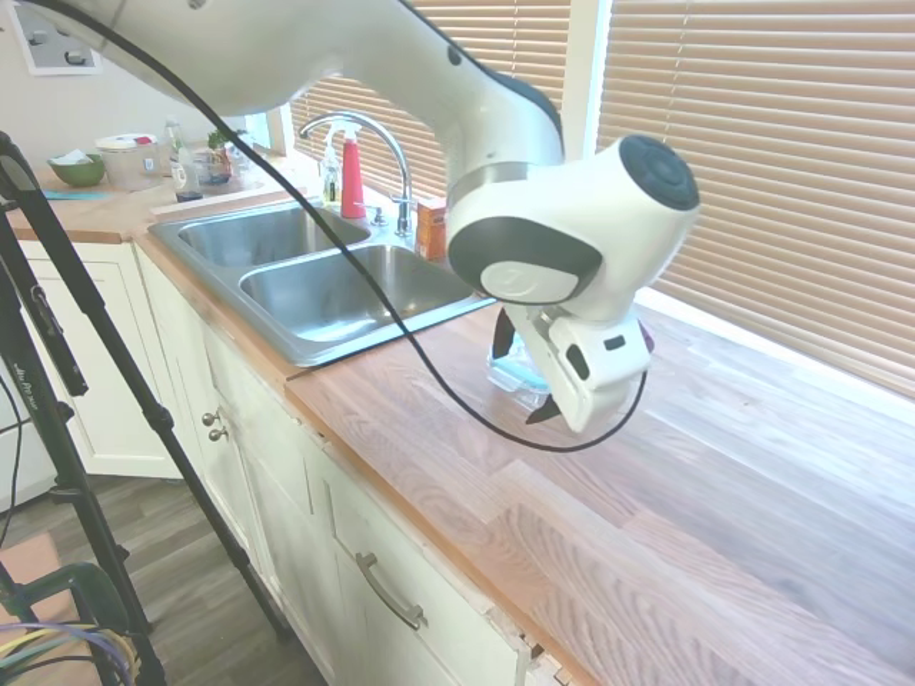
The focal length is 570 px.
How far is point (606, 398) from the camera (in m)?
0.498
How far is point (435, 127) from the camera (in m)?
0.448
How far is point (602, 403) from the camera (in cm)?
49.8
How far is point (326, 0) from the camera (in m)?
0.277
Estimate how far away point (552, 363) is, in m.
0.546
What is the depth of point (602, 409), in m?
0.504
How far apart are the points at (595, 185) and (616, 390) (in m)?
0.199
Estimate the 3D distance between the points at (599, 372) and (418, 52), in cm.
27.9
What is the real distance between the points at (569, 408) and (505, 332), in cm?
13.3
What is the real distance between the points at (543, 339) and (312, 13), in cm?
35.3
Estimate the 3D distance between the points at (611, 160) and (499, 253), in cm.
9.5
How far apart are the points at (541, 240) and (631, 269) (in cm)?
7.8
